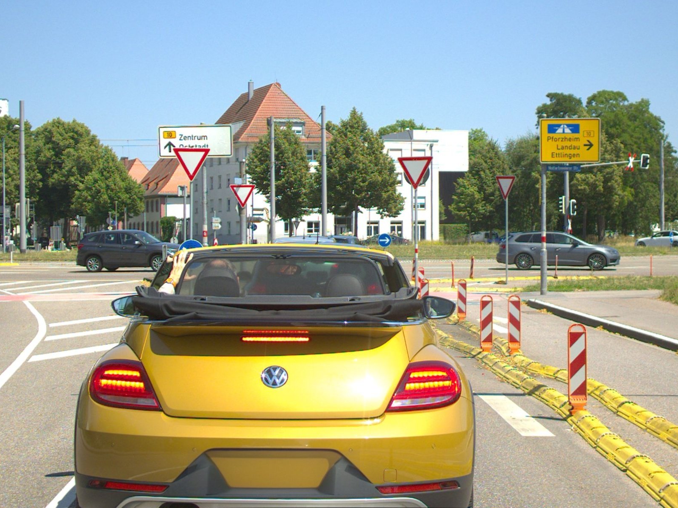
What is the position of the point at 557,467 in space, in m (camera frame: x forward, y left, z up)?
(9.48, -1.43, -1.38)

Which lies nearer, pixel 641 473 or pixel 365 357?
pixel 365 357

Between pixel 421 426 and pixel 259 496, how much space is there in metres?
0.72

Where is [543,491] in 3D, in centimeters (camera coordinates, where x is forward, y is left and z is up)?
(860, -121, -140)

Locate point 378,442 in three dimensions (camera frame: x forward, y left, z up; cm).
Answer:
(587, -16, -76)

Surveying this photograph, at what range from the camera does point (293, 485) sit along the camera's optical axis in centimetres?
579

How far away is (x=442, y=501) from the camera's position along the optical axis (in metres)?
5.97

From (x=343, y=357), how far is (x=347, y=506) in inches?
26.0

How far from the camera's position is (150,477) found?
230 inches

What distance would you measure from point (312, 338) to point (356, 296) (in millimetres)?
1390

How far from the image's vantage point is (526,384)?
14.4 m

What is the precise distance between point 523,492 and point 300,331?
9.41 feet

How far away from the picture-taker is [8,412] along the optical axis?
12.4 m

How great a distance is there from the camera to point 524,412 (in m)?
12.4

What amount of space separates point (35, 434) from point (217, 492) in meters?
5.89

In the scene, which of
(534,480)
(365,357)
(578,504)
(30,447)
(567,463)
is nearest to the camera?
(365,357)

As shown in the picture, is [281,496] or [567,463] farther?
[567,463]

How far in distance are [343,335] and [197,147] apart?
99.1 feet

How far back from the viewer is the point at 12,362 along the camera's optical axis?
17.5 meters

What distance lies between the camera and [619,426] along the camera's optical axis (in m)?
11.6

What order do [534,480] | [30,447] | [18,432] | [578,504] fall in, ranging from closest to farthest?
[578,504]
[534,480]
[30,447]
[18,432]

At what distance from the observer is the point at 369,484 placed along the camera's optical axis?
18.9 feet
